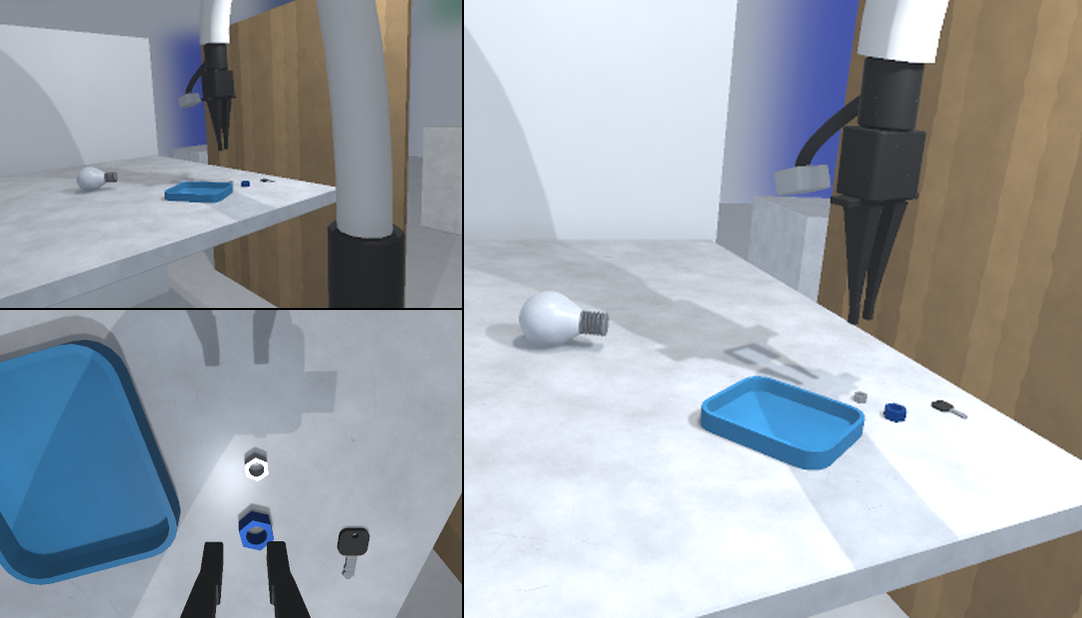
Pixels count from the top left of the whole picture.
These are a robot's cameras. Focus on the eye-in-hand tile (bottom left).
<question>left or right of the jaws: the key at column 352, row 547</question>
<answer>right</answer>
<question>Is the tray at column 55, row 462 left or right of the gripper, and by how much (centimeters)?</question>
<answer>11 cm to the left</answer>
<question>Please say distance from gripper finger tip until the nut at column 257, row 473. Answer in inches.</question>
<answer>roughly 3 in</answer>
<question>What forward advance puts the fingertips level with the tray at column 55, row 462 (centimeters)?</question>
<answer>roughly 8 cm</answer>
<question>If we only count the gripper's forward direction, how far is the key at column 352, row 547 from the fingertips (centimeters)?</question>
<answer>roughly 8 cm</answer>
